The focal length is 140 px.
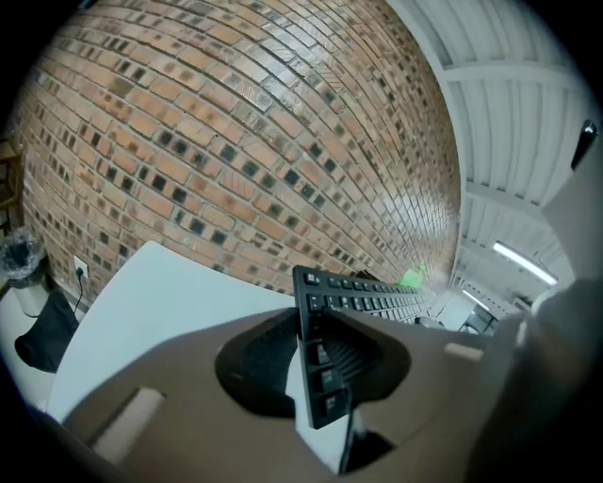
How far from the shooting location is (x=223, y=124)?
29.8 centimetres

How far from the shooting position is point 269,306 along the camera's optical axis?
0.51 meters

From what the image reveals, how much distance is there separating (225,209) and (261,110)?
317mm

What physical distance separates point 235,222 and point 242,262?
6.24 inches

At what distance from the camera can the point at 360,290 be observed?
0.448 ft

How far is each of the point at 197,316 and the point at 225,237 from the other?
25.6 cm

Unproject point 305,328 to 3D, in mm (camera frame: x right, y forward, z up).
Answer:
(1, 98, -68)

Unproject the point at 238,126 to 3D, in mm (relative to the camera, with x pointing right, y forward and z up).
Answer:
(-186, 317, 319)

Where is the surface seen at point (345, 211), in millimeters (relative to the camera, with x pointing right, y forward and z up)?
(172, 582, 119)

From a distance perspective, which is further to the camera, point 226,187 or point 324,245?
point 324,245

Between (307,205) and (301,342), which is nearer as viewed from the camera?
(301,342)

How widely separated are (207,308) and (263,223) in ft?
1.02

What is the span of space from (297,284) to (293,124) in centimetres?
46.9

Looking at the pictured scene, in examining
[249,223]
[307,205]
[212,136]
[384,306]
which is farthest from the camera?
[307,205]

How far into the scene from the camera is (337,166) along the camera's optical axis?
1.584ft

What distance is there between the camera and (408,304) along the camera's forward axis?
0.18 m

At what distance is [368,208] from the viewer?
0.63 metres

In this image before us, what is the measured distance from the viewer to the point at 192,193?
1.133 ft

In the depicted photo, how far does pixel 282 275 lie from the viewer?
1.961ft

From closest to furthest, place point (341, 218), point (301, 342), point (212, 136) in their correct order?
point (301, 342) → point (212, 136) → point (341, 218)

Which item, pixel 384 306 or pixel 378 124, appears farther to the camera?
pixel 378 124

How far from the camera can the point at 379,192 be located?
2.011ft

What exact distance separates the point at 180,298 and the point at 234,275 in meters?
0.23
